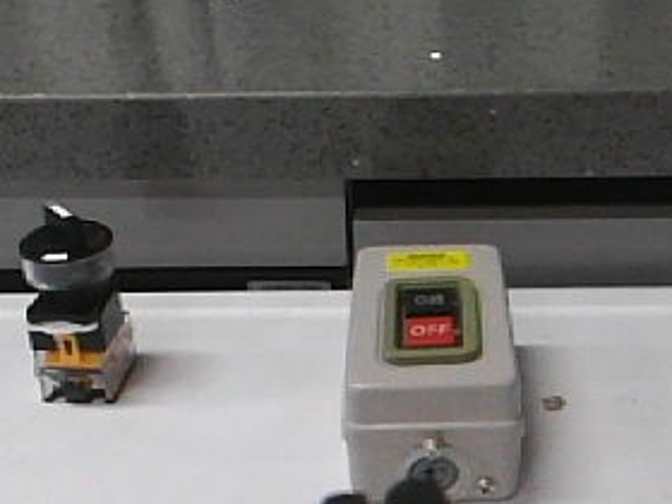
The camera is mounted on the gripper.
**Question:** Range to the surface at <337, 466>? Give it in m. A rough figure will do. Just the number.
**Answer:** 0.42

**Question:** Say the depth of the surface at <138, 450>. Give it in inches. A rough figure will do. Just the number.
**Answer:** 17

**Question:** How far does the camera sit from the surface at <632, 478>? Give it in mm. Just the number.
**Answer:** 404

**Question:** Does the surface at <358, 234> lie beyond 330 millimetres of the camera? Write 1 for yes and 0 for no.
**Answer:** 1

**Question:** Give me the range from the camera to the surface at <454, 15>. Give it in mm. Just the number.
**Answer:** 587

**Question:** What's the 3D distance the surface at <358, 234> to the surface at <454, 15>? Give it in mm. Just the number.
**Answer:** 132

